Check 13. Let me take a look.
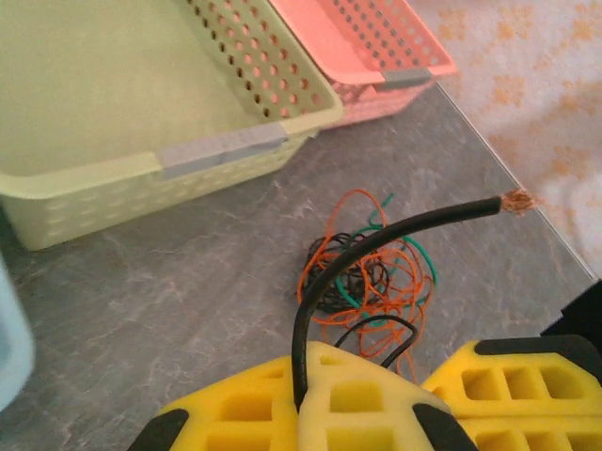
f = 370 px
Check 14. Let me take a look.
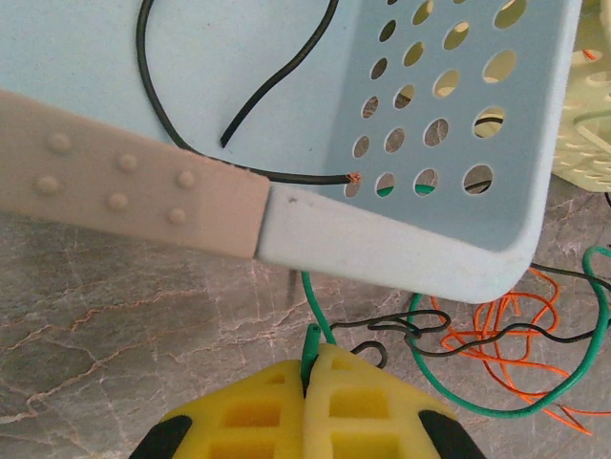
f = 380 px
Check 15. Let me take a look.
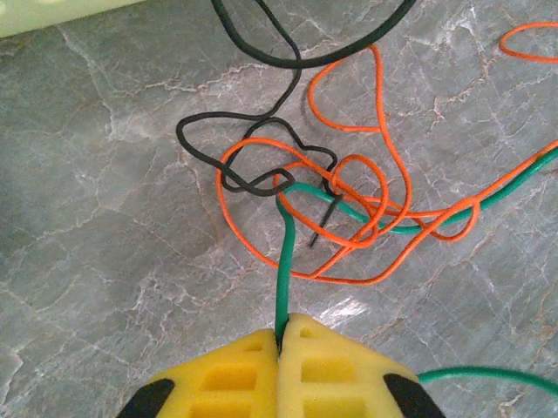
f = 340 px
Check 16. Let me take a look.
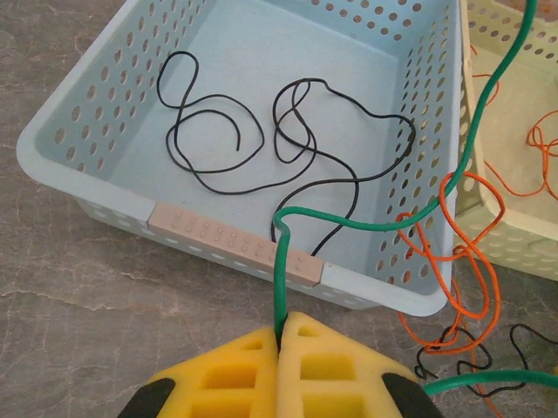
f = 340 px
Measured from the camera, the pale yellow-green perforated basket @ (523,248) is 23.4cm away.
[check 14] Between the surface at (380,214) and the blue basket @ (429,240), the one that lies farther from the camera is the surface at (380,214).
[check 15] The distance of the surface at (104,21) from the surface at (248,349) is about 11.0cm.
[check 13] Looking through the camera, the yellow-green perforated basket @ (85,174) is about 15.1cm away.
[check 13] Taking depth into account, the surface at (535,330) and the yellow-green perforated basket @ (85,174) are 43.3cm apart.
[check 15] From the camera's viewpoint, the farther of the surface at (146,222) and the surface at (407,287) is the surface at (407,287).
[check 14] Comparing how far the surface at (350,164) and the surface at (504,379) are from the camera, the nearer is the surface at (350,164).
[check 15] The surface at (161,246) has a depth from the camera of 12.4cm.
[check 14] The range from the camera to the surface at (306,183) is 13.2cm.
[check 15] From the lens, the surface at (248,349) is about 7.5cm away.
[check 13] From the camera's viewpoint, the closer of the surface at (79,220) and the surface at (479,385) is the surface at (479,385).
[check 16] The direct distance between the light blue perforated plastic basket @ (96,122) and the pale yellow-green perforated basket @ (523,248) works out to 28.6cm.
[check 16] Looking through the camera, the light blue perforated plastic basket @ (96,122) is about 19.1cm away.
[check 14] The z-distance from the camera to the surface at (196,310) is 12.9cm.
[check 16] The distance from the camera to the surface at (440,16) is 29.2cm.
